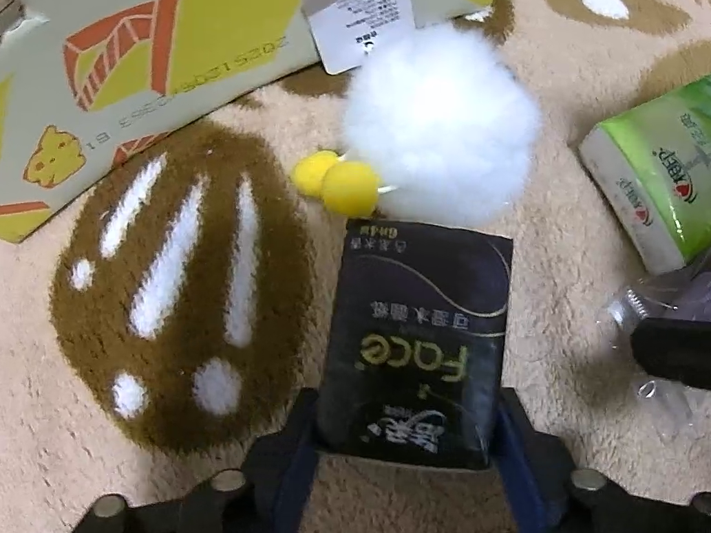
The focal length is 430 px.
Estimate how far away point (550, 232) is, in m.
0.131
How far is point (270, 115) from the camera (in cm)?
14.1
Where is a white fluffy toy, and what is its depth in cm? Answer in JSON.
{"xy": [438, 126], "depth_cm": 9.9}
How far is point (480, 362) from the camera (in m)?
0.099
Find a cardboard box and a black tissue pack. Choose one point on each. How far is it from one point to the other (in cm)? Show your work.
Cardboard box: at (138, 26), depth ≈ 8.5 cm
Black tissue pack: at (417, 350), depth ≈ 9.9 cm
Offset across the image ≈ 11.9 cm
Depth offset = 9.9 - 8.5 = 1.4 cm
Total distance = √(offset across the image² + depth offset²) = √(11.9² + 1.4²) = 12.0 cm
